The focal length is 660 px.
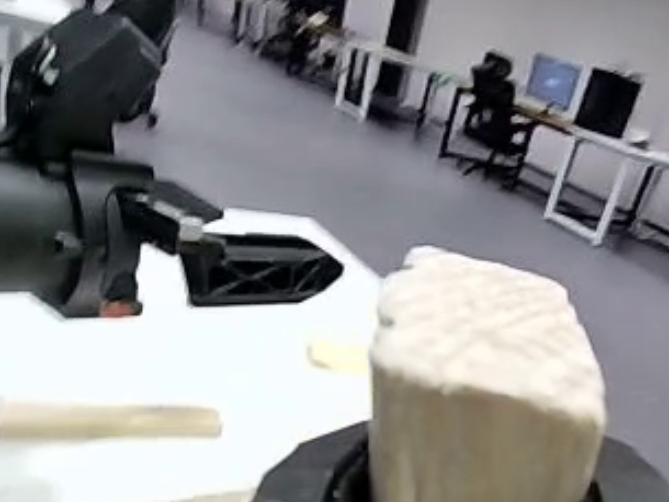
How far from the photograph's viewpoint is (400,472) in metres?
0.070

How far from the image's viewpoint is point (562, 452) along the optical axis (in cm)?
6.5

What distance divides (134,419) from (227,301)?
0.558 ft

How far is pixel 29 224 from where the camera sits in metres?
0.265

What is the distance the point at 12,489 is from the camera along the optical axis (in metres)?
0.345

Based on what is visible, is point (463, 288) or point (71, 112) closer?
point (463, 288)

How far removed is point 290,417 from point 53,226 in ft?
0.759

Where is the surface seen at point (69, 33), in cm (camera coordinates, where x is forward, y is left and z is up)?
(28.6, 9.2, 7.4)

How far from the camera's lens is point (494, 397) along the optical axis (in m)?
0.065

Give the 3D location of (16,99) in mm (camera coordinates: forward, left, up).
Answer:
(283, 110, 50)

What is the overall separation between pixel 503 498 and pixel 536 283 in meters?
0.035

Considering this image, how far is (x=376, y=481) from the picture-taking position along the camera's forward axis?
73mm

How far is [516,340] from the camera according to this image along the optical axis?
0.245ft

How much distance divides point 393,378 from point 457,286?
0.080 ft

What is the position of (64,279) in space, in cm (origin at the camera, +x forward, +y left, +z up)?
(27.5, 9.7, -1.3)

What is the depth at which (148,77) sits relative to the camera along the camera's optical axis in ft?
0.948

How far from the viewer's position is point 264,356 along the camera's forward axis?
0.535m

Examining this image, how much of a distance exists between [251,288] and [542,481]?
0.220 metres

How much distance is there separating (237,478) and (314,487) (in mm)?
331
